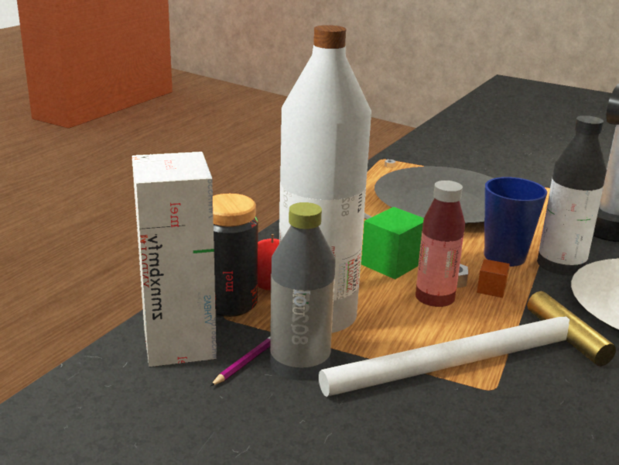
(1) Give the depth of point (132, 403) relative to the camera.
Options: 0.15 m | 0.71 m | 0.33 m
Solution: 0.71 m
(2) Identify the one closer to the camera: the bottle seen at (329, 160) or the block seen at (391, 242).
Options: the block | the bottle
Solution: the bottle
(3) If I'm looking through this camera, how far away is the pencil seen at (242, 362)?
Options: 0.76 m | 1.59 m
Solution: 0.76 m
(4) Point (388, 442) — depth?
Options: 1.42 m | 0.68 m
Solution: 0.68 m
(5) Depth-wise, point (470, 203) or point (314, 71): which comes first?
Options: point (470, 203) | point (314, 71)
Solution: point (314, 71)
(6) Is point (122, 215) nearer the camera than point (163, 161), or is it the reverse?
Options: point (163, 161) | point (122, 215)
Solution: point (163, 161)
